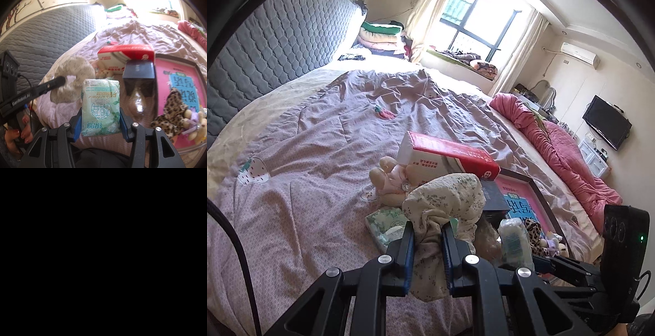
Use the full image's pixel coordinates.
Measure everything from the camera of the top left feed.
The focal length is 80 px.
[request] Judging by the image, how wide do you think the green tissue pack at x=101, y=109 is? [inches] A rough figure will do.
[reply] 2 in, roughly.
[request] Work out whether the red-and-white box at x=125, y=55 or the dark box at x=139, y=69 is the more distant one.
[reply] I think the red-and-white box.
